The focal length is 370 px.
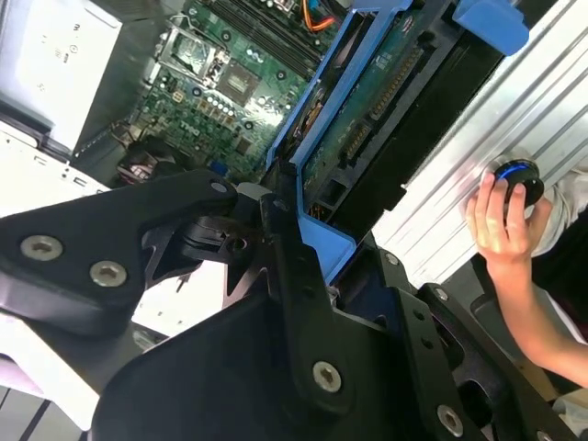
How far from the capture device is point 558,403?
174.5 cm

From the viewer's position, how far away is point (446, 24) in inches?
3.86

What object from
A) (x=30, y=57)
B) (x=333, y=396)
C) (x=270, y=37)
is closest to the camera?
(x=333, y=396)

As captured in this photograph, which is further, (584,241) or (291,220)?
(584,241)

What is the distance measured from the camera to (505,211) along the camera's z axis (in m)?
0.477

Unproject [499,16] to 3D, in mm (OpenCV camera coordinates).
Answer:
(52, -51, 91)

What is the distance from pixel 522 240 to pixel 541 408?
0.460m

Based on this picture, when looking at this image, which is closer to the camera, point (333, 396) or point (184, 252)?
point (333, 396)

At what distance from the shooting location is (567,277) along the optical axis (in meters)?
0.809

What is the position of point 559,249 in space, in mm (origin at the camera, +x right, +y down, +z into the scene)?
(592, 68, 800)

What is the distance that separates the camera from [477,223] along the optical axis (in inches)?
20.04

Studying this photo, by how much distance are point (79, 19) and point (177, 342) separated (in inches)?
12.39

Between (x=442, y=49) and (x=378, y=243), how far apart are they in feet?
1.630

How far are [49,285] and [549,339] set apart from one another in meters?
0.789

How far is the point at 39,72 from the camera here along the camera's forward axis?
30.1cm

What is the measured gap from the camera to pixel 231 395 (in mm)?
61

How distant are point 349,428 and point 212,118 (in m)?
0.445

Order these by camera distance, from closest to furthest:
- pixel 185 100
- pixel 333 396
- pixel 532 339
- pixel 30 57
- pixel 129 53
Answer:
pixel 333 396, pixel 30 57, pixel 129 53, pixel 185 100, pixel 532 339

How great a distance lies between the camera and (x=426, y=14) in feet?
0.335

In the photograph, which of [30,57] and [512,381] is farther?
[30,57]

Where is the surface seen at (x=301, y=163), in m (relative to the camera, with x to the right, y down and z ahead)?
(0.004, -0.023, 0.151)

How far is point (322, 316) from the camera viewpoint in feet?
0.248
